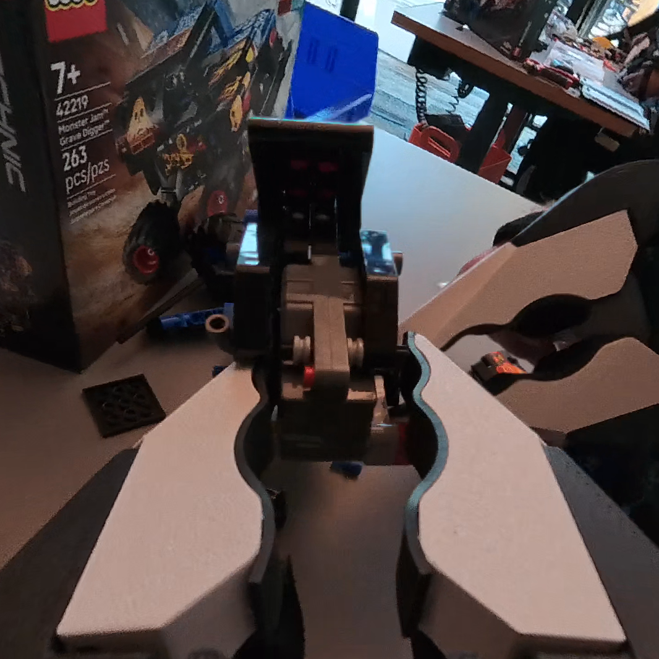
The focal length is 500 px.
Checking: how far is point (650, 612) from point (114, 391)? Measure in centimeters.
It's about 25.8 cm.

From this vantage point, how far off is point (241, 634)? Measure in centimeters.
About 6.7 cm from the camera.

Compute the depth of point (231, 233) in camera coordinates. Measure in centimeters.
The depth is 31.3 cm.

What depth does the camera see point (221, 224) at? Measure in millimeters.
317 mm from the camera.

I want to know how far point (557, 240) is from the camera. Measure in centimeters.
Close to 16.3 cm.

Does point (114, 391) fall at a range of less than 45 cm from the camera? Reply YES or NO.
YES

